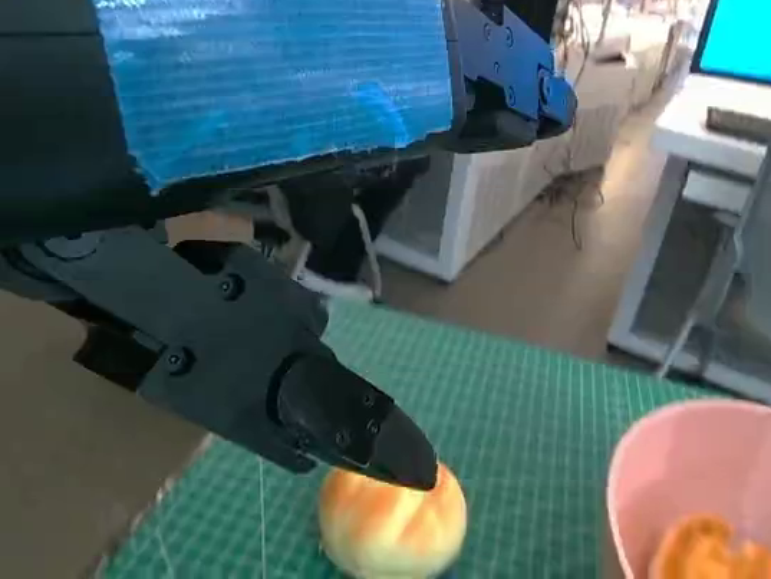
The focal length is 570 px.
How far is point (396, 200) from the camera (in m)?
1.61
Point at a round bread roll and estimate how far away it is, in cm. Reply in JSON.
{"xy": [382, 529], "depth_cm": 27.0}
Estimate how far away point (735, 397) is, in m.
1.37
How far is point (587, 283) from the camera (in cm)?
188.3
